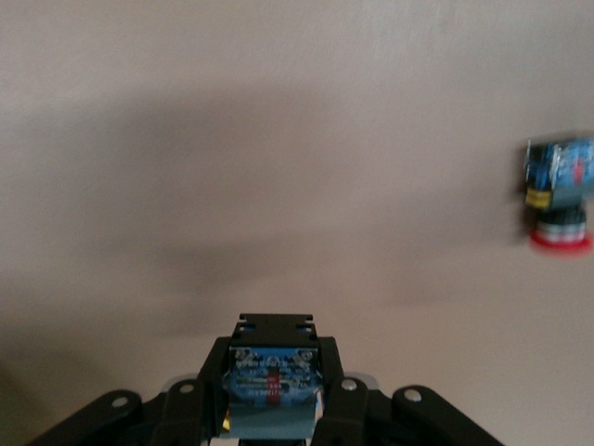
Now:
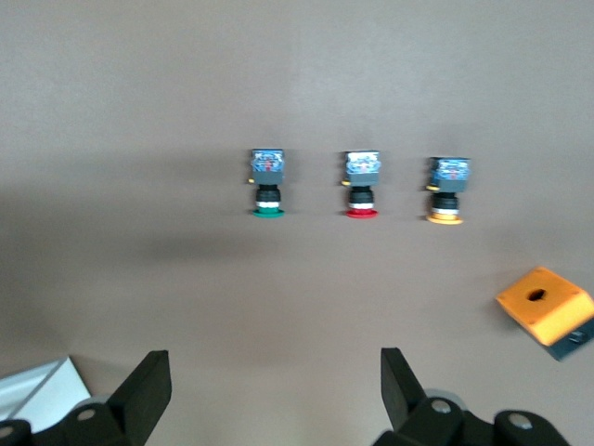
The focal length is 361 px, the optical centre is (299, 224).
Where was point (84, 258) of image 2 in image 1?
[126, 353]
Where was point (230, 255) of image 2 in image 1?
[338, 326]
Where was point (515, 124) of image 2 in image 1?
out of view
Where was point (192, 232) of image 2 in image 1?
[279, 302]
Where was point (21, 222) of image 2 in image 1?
[27, 317]
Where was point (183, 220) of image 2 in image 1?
[263, 287]
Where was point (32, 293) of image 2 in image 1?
[63, 402]
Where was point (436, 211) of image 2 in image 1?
out of view
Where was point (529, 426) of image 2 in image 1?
on the gripper
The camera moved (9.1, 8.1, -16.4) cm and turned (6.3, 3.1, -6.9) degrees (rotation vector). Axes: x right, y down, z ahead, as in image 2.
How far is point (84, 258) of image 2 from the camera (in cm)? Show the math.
Match in image 1: (126, 353)
Lens distortion: small
Without the rotation = (126, 353) rotated by (-6.3, -3.1, 6.9) degrees = (75, 379)
Parallax in y = 379 - 258 = 121 px
Pixels from centre = 379 - 224 = 155 px
Depth = (focal length * move down - pixels from centre * move ahead) / parallax = (361 * 8.1 - 155 * (-16.4)) / 121 = (2924.1 - (-2542)) / 121 = 5466.1 / 121 = 45.2 cm
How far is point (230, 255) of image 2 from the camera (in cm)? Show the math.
Match in image 1: (338, 326)
Lens distortion: small
Without the rotation = (338, 326) rotated by (-6.3, -3.1, 6.9) degrees = (304, 373)
Parallax in y = 373 - 255 = 118 px
Pixels from centre = 373 - 224 = 149 px
Depth = (focal length * move down - pixels from centre * move ahead) / parallax = (361 * 8.1 - 149 * (-16.4)) / 118 = (2924.1 - (-2443.6)) / 118 = 5367.7 / 118 = 45.5 cm
